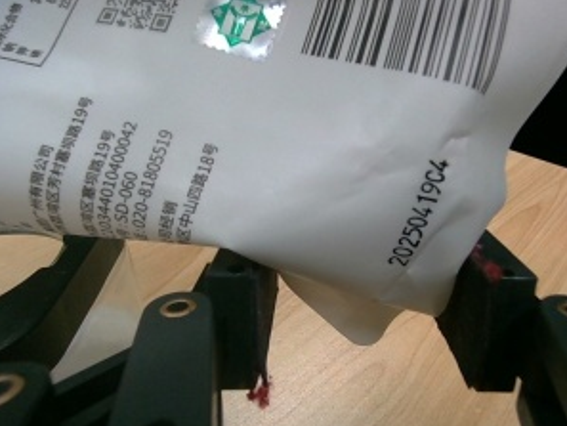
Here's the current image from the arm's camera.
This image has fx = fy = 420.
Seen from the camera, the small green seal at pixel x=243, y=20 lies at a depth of 64 mm.
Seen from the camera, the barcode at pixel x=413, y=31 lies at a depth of 59 mm.
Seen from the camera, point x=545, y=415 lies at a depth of 61 mm.
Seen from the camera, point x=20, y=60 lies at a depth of 67 mm.
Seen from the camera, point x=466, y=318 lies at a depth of 71 mm.
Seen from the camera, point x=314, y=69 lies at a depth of 62 mm.
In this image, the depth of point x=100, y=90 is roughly 66 mm.
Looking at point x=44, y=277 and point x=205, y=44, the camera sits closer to point x=205, y=44.
